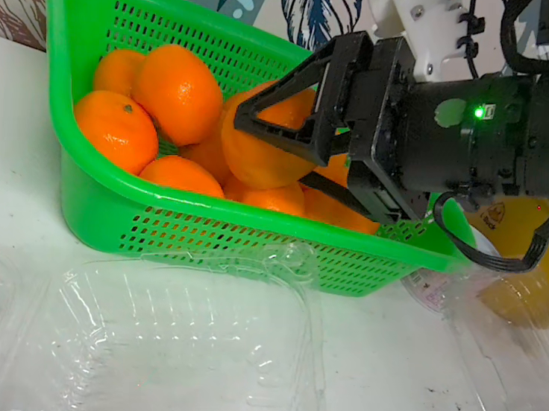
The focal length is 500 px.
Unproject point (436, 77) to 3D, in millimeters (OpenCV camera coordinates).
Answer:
(91, -70, 348)

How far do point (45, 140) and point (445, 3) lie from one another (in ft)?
0.981

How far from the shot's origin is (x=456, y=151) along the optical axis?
29.2 centimetres

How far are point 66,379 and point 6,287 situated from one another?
0.231 feet

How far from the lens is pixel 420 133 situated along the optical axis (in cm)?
30.2

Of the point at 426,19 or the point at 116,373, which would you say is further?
the point at 426,19

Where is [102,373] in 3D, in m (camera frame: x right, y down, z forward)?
(-0.108, 0.099, 0.295)

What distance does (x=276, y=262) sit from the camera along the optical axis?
0.412m

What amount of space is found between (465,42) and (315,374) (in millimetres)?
235

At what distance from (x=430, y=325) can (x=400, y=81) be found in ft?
1.043

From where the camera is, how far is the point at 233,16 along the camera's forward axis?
1.928ft

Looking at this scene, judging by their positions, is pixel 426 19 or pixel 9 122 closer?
pixel 426 19

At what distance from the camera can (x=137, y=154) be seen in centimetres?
38.0

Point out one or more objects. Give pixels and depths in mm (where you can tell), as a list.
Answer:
- basket [206,234]
- oranges [179,94]: 386 mm

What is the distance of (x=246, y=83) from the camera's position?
0.561 metres

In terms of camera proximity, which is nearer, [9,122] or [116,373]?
[116,373]

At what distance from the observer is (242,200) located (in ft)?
1.317

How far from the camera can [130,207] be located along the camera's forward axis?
31.7 cm
